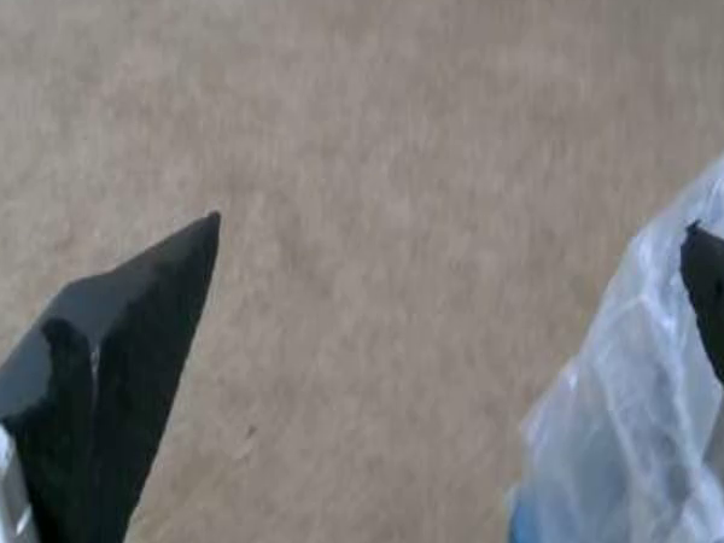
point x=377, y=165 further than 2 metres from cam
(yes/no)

No.

